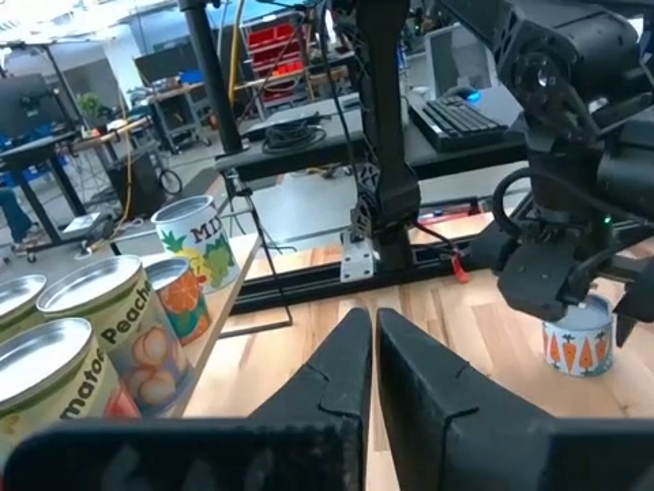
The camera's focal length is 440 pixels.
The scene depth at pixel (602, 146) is 29.8 centimeters.
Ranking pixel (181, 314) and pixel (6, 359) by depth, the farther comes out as pixel (181, 314).
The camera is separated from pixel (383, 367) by 8.8 centimeters.
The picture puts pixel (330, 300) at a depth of 65.6 centimeters.
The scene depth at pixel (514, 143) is 90.9 centimeters.
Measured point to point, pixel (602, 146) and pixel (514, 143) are 65.9 centimeters apart.
